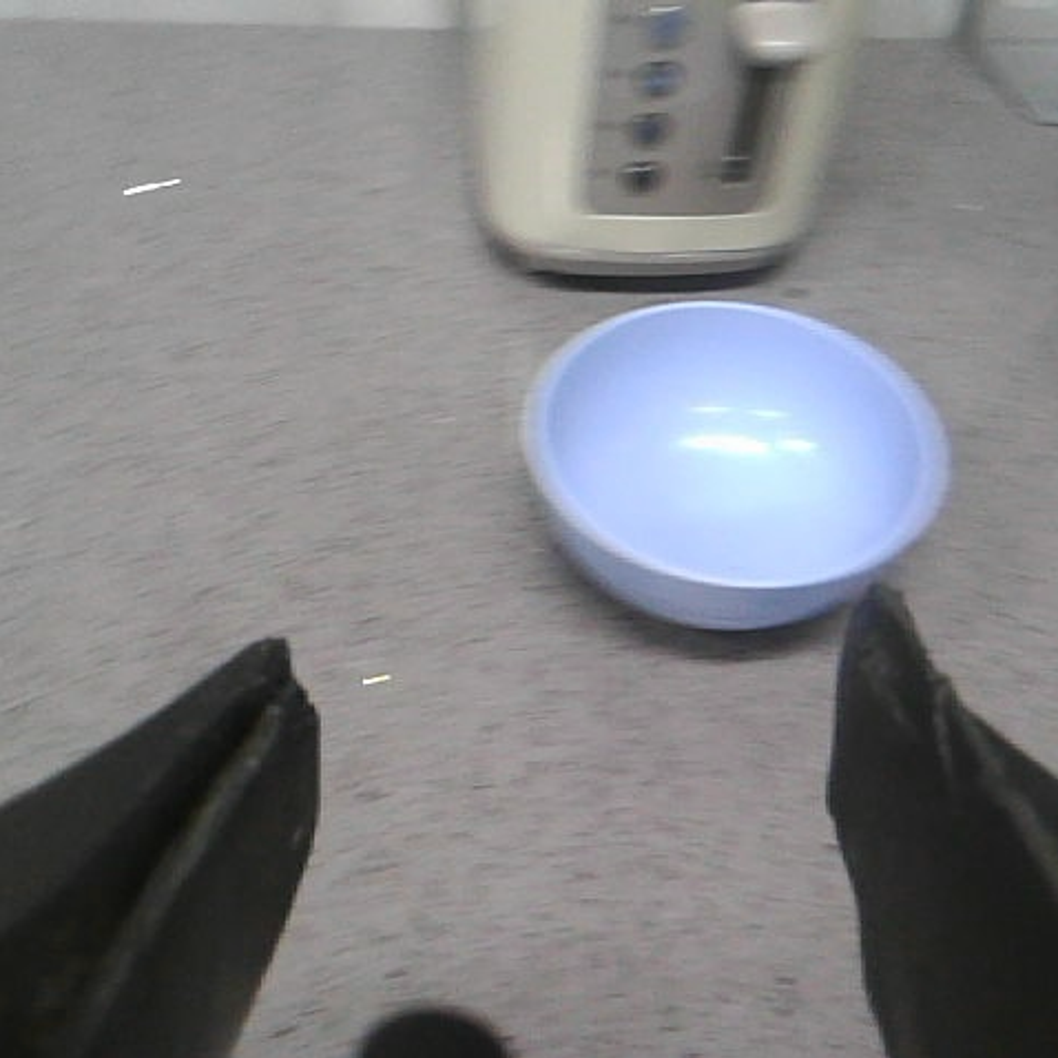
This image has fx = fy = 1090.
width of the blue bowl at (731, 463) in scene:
13.2 cm
